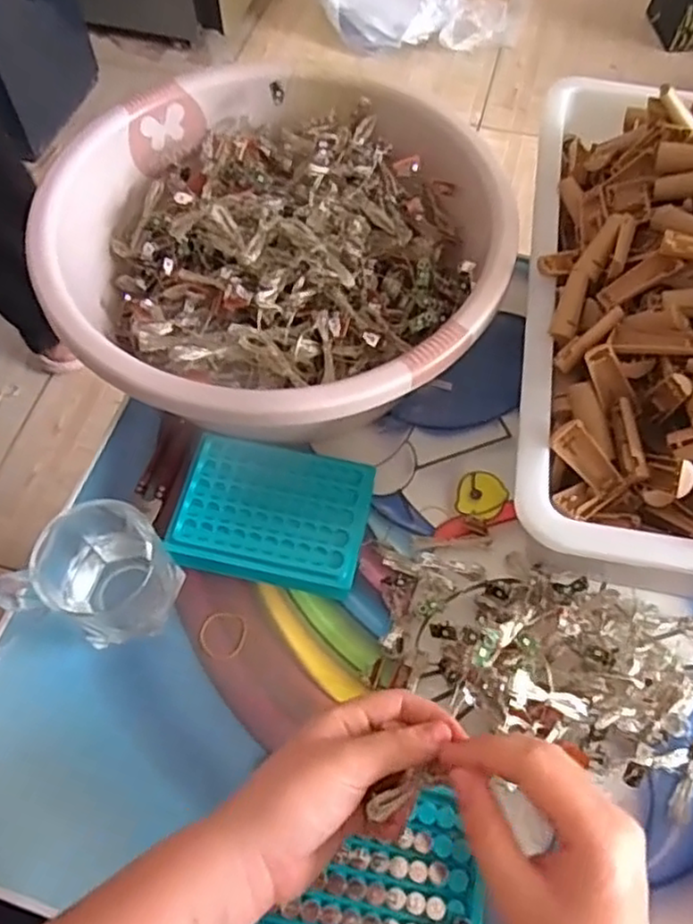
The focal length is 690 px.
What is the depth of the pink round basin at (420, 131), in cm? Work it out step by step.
Opposite edges: (27, 254), (517, 254)
True span ≈ 37.9 cm
Apparent span = 517 - 27 = 490 px
Distance from the camera = focal length · true span / apparent span = 690 · 37.9 / 490 = 53.4 cm
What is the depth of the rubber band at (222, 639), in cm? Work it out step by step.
Opposite edges: (222, 611), (222, 661)
True span ≈ 3.5 cm
Apparent span = 661 - 611 = 50 px
Distance from the camera = focal length · true span / apparent span = 690 · 3.5 / 50 = 48.3 cm
